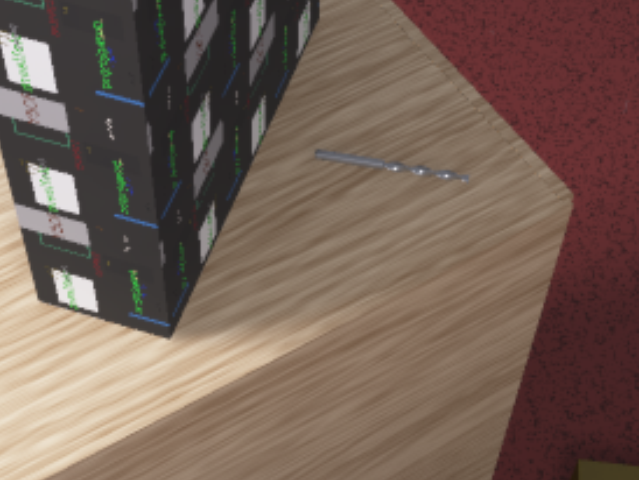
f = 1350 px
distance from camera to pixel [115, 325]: 0.496 meters
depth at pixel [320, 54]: 0.583 meters
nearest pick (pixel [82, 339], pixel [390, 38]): pixel [82, 339]
